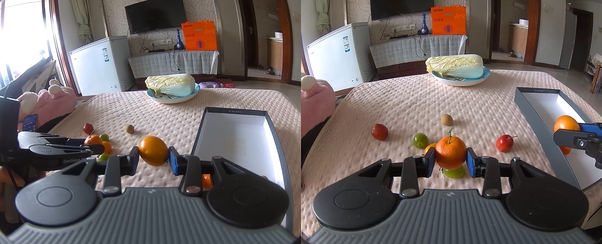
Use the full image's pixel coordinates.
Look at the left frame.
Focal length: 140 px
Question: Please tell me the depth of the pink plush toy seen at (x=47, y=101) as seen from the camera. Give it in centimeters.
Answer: 46.4 cm.

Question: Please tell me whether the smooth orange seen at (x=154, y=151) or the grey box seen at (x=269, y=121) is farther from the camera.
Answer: Looks like the grey box.

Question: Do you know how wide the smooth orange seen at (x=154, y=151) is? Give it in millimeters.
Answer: 27 mm or so.

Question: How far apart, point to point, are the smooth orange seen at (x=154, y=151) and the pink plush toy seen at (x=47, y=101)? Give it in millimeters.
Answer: They're about 567 mm apart.

